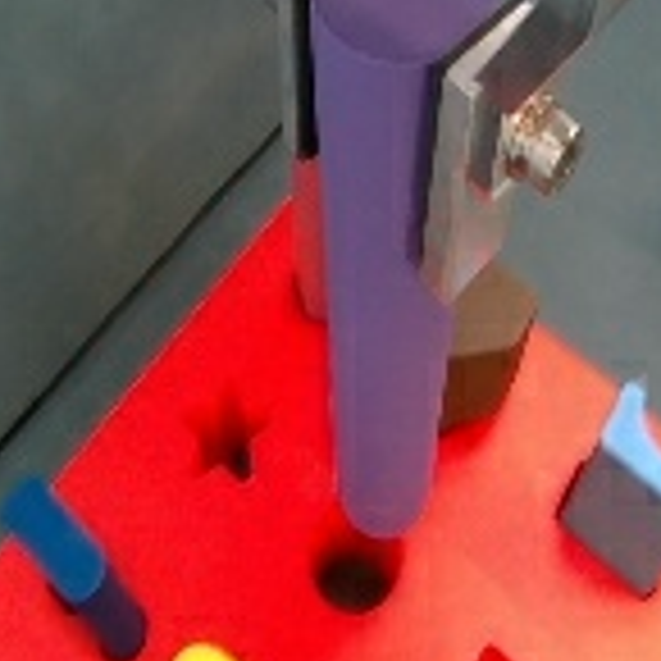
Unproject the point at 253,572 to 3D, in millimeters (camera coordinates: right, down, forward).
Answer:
(-29, 68, 270)

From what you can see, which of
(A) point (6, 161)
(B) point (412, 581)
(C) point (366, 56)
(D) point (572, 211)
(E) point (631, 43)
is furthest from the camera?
(E) point (631, 43)

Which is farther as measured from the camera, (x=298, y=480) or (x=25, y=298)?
(x=25, y=298)

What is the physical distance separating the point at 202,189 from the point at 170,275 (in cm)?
4.2

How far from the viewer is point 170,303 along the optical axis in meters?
0.38

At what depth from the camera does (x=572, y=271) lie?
39.1cm

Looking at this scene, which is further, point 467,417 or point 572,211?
point 572,211

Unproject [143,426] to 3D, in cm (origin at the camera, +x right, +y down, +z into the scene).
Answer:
(-7.7, 3.0, 29.6)

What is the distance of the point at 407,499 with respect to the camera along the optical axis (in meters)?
0.22

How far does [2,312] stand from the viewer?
34.2 cm

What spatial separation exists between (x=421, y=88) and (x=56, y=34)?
288mm

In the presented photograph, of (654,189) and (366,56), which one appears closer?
(366,56)

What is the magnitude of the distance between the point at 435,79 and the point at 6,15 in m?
0.29

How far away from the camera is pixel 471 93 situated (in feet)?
0.35

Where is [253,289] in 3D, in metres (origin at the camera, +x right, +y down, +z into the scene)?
(-0.035, -0.014, 0.325)

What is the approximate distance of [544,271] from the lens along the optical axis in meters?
0.39

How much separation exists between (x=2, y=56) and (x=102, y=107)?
49mm

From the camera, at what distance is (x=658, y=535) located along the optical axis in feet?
0.79

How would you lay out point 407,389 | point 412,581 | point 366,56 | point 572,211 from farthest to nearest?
1. point 572,211
2. point 412,581
3. point 407,389
4. point 366,56

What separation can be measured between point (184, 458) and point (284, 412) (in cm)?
4.3

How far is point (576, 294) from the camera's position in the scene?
0.38 m

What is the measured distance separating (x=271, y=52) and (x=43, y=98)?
13.4 centimetres

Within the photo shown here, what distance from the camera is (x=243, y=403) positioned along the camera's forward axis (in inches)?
11.84
